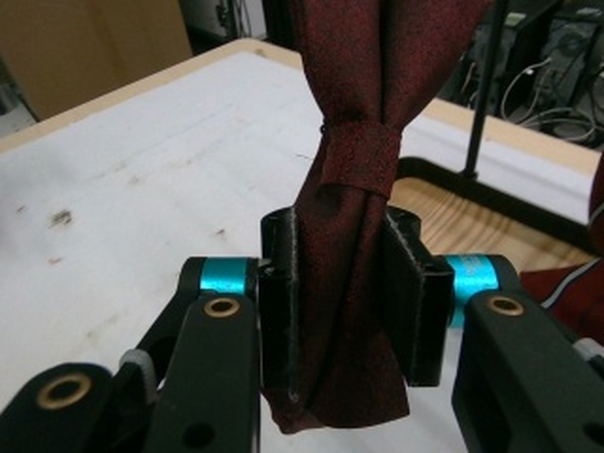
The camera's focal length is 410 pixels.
distance from camera to point 246,244 (centimeters) = 31.9
point 393,306 range from camera (centimeters) = 8.8
nearest to cam (point 212,25|point 572,31) = point 572,31
depth at point 280,51 (centimeters) = 63.8
